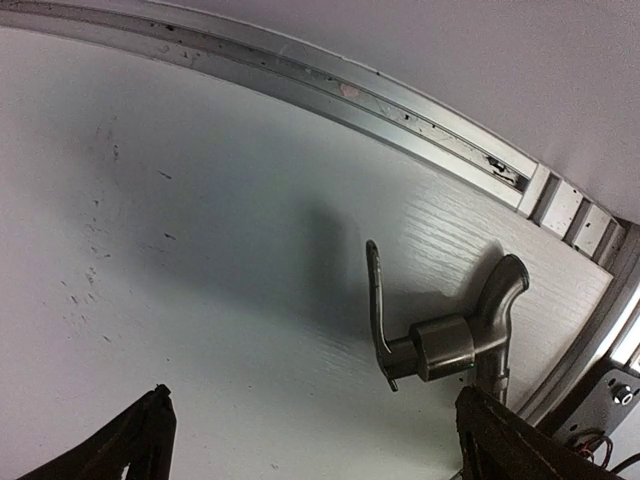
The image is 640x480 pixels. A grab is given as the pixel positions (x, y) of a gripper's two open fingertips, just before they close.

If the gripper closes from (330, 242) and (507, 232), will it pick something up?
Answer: No

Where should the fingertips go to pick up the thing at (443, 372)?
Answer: [[352, 334], [519, 314]]

